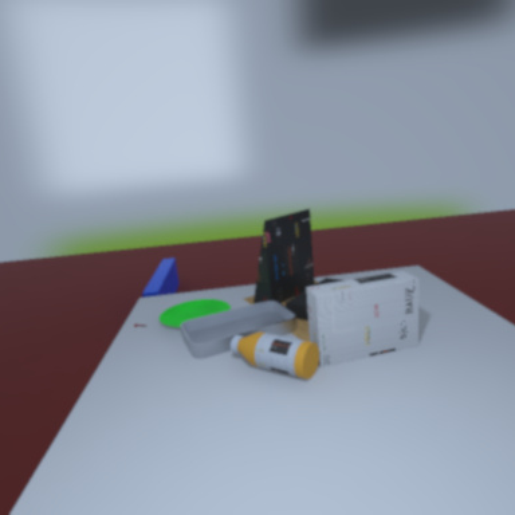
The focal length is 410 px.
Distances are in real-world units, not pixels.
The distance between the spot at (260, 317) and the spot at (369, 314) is 281 millimeters.
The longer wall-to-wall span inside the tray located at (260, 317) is 204 millimeters.
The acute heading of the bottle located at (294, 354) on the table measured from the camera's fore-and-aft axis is 54°.
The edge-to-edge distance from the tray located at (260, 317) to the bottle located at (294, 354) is 25 millimeters.
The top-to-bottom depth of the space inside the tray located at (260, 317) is 25 millimeters.
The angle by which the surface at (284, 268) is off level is 90°.
